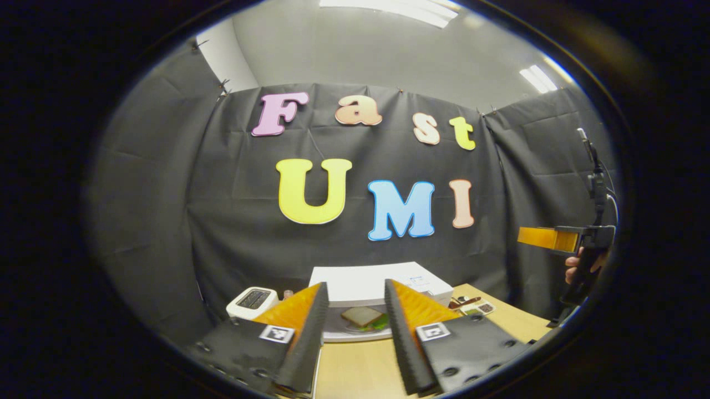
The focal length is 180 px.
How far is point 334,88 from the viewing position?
876 mm

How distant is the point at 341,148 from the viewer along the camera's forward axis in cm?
82.9

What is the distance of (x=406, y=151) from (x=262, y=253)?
909mm

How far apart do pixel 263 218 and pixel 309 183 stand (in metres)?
0.273

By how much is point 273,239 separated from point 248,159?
1.461ft

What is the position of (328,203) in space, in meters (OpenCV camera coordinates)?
(-0.116, -0.002, 0.771)

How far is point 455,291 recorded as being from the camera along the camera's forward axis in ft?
2.477

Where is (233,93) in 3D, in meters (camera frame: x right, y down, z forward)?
(-0.790, -0.808, 0.720)

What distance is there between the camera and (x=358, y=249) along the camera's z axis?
78.0 centimetres

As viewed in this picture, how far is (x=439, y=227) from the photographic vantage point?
0.861 meters

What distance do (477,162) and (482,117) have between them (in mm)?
538

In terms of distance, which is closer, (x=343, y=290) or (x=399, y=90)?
(x=343, y=290)

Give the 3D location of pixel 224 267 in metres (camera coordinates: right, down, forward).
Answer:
(-0.617, 0.342, 0.617)

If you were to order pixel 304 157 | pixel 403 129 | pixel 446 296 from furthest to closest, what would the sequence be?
1. pixel 403 129
2. pixel 304 157
3. pixel 446 296

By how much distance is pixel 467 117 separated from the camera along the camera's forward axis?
3.295 ft

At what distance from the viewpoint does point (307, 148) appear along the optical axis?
79.9 centimetres

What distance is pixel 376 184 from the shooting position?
0.829 metres

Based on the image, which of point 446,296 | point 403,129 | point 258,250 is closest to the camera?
point 446,296

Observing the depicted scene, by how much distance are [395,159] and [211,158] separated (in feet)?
3.149

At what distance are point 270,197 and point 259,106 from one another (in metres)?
0.623

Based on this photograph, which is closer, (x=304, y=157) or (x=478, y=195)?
(x=304, y=157)

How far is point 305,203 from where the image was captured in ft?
2.462

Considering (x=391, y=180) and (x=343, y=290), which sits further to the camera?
(x=391, y=180)
